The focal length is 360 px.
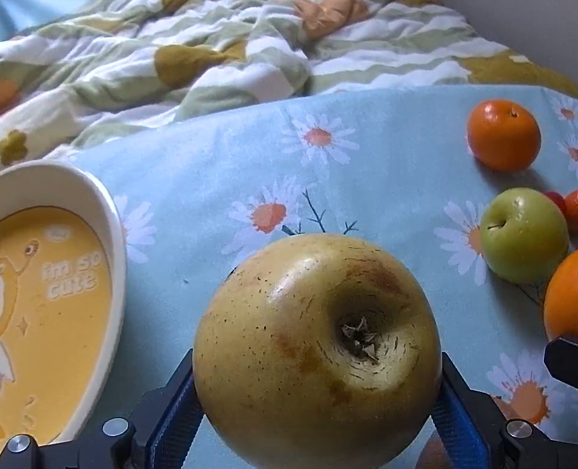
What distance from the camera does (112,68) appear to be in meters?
0.571

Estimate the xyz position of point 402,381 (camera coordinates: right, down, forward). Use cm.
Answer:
(2.4, 3.2, 7.2)

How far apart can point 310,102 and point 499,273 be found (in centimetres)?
18.6

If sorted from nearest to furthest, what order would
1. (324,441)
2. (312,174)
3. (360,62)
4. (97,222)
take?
(324,441)
(97,222)
(312,174)
(360,62)

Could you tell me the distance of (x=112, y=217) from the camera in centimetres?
16.9

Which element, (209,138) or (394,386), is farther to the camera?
(209,138)

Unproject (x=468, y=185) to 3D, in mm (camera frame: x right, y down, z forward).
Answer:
(122, -35, 227)

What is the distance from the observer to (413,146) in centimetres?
24.7

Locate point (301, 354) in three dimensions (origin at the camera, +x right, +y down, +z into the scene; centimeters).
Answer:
(0.2, 2.3, 6.9)

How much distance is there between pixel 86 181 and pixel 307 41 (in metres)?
0.630

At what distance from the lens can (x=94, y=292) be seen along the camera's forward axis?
177 mm

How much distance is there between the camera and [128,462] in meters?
0.064

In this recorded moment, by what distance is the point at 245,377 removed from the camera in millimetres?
70

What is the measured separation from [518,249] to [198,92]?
42.5cm

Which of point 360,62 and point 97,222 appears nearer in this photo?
point 97,222

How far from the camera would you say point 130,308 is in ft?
0.592

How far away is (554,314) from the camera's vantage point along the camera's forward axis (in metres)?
0.114

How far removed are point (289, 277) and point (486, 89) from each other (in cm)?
33.3

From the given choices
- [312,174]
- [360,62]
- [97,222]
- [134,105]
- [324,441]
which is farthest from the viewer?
[360,62]

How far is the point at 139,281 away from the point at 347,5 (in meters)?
0.807

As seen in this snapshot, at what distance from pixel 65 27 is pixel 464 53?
87.8 cm

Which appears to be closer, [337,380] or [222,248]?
[337,380]

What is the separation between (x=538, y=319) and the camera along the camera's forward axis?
17.4 centimetres
